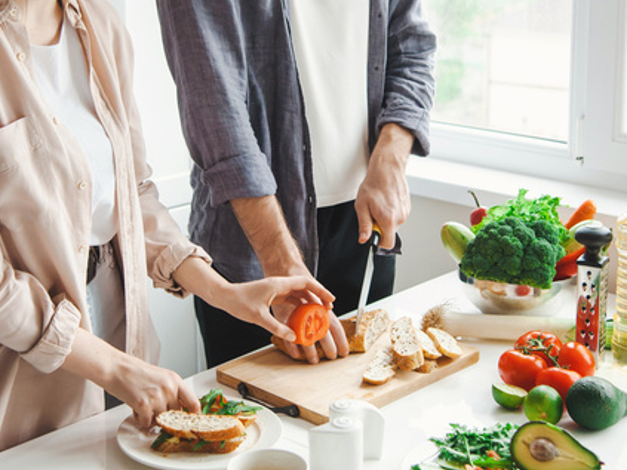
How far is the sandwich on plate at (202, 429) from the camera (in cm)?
129.4
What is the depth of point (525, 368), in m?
1.493
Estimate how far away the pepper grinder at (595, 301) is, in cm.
166.4
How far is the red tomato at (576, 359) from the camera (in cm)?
154.3
